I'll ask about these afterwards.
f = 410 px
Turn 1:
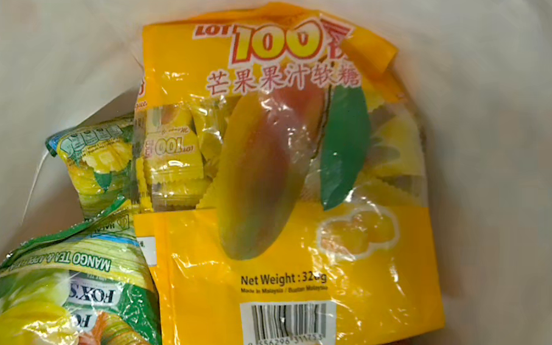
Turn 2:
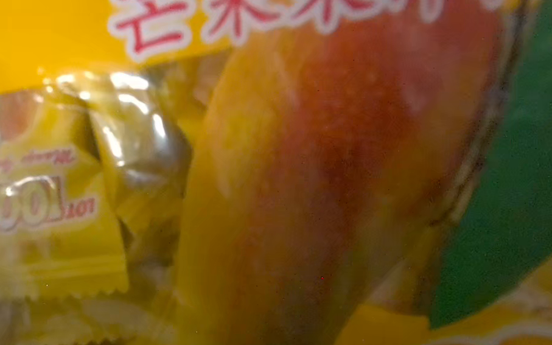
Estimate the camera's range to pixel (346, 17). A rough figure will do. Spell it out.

Six centimetres

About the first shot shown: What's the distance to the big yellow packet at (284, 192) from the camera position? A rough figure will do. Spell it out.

Twenty centimetres

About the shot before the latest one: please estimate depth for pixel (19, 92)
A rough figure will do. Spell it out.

Seventeen centimetres

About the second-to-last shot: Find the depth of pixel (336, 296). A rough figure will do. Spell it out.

Twenty-one centimetres

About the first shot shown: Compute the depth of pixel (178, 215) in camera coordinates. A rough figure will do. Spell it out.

Twenty centimetres

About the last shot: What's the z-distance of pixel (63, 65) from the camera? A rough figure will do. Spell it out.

Five centimetres

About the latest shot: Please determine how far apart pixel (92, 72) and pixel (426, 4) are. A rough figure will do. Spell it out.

Five centimetres

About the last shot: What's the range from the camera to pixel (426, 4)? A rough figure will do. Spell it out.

Seven centimetres

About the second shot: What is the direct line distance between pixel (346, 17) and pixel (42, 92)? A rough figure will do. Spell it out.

Five centimetres

